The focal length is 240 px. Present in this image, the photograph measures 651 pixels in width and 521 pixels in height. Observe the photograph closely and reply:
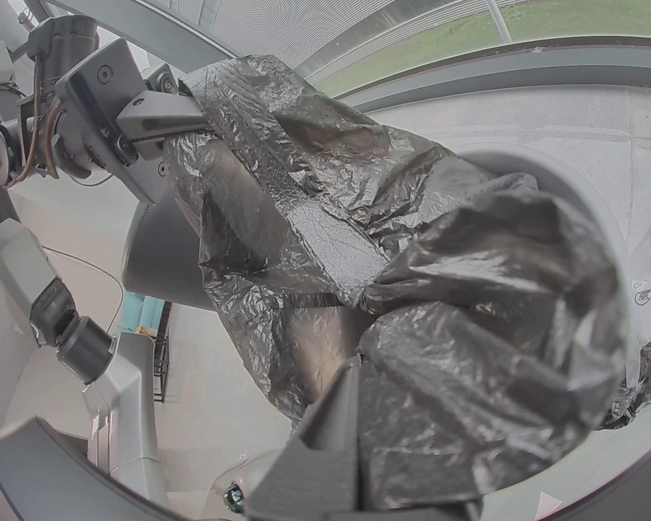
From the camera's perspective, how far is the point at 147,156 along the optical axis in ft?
0.398

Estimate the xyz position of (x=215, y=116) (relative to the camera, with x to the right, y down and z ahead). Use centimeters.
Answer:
(-6.0, -7.2, 10.6)

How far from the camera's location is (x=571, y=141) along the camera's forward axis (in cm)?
23.3

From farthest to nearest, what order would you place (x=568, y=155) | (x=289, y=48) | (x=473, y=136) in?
1. (x=289, y=48)
2. (x=473, y=136)
3. (x=568, y=155)

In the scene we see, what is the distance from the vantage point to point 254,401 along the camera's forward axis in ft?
2.647

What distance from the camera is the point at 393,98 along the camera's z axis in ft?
1.882

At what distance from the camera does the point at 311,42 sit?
56.9 cm

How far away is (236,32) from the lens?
1.995ft

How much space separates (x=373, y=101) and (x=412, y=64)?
0.167 meters

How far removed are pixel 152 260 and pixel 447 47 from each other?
0.780 meters

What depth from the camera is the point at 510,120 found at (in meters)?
0.325

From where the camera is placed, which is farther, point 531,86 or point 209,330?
point 209,330

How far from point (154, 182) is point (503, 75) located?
0.604 meters

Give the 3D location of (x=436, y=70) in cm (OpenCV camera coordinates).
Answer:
(27.2, -48.4, 44.5)

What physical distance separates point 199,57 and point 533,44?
3.499 ft

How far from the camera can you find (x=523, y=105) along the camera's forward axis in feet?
0.996

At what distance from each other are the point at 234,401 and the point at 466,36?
145.1 cm

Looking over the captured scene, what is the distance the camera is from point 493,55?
320 millimetres

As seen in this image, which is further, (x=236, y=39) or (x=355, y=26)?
(x=236, y=39)

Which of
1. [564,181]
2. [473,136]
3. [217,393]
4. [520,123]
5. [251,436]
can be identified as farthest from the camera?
[217,393]

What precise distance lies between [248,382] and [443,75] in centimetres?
117.8

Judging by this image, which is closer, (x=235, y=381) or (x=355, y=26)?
(x=355, y=26)

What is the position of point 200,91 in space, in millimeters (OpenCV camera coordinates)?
(-69, -86, 100)
